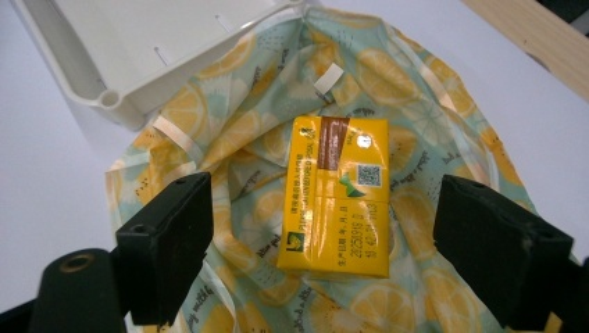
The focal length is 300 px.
<question>How far away does the yellow packet @ (338, 201) sit from the point where this was shot? Use inches. Answer in a sentence.</question>
<answer>In this image, the depth of the yellow packet @ (338, 201) is roughly 4.5 inches.</answer>
<question>How far is the lemon-print cloth bag @ (431, 90) from me, looking through this camera? Use inches. Answer in a sentence.</question>
<answer>Seen from the camera, the lemon-print cloth bag @ (431, 90) lies at a depth of 8.5 inches.</answer>
<question>How far is point (84, 146) from me, looking through this camera? Use inches. Answer in a sentence.</question>
<answer>Point (84, 146) has a depth from the camera of 9.5 inches.</answer>
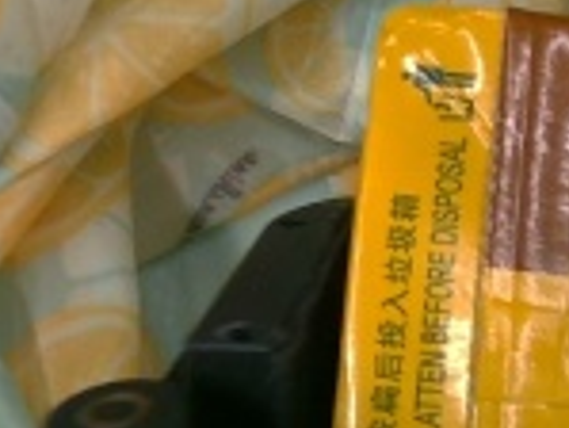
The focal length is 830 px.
<question>How far away does point (143, 43) sit from the point where this was shot? Use inches. Answer in a sentence.</question>
<answer>In this image, the depth of point (143, 43) is roughly 5.5 inches.</answer>
<question>How far is the bag @ (101, 28) from me, looking through this camera? Use inches. Answer in a sentence.</question>
<answer>Seen from the camera, the bag @ (101, 28) lies at a depth of 5.5 inches.</answer>
<question>How far is point (544, 345) from me, looking through this camera? Use inches. Answer in a sentence.</question>
<answer>Point (544, 345) has a depth from the camera of 2.7 inches.</answer>
